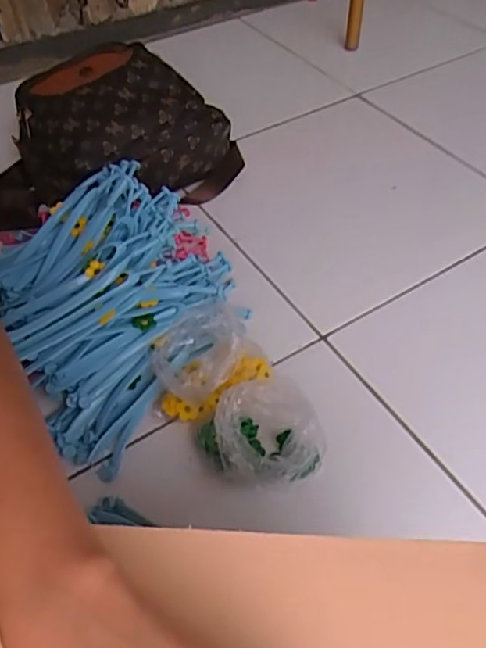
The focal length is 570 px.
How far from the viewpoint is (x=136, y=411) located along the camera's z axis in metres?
0.587

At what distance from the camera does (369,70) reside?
1006mm

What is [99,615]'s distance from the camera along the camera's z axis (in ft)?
0.721

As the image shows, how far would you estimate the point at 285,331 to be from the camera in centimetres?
71.1

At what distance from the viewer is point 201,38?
108.9 cm

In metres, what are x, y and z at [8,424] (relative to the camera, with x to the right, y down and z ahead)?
(-0.107, 0.045, 0.262)

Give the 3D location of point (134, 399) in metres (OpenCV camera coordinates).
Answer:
(-0.109, 0.075, 0.584)

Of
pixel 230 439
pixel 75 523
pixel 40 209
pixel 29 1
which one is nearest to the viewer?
pixel 75 523

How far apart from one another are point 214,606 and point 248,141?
76.5 cm

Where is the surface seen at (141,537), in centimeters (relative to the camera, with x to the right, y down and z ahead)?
(-4.9, 10.2, 28.5)

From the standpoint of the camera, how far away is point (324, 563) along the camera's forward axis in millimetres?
280

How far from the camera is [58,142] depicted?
2.231 feet

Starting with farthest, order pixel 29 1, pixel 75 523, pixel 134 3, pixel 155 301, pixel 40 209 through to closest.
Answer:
pixel 134 3 > pixel 29 1 > pixel 40 209 > pixel 155 301 > pixel 75 523

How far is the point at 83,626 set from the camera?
21.6 centimetres

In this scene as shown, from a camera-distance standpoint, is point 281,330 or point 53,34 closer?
point 281,330

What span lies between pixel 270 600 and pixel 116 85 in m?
0.629

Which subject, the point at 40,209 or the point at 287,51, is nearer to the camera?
the point at 40,209

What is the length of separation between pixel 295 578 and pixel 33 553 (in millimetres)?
119

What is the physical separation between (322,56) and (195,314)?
0.677 metres

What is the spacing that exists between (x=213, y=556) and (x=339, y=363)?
0.382 meters

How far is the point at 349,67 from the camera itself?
100.0 cm

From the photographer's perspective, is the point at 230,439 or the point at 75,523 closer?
the point at 75,523

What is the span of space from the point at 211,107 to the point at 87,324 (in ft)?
1.151
